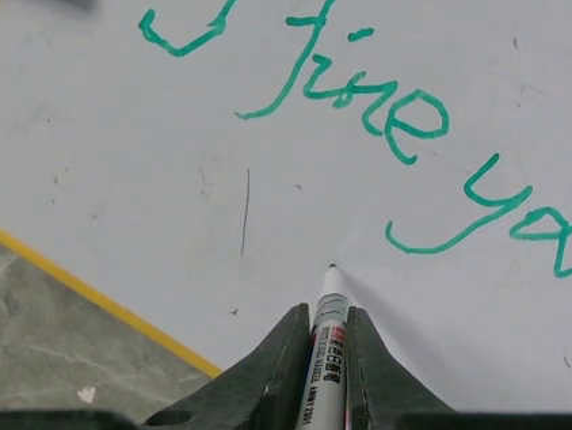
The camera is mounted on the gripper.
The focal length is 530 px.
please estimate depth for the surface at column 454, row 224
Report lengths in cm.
19.3
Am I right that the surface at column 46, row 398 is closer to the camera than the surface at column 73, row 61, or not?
No
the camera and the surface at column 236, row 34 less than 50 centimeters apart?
Yes
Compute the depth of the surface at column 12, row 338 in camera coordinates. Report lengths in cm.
29.8
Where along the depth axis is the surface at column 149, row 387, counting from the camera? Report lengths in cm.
27.5
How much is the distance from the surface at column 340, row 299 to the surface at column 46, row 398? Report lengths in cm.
19.8
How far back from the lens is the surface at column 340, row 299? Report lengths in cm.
16.8
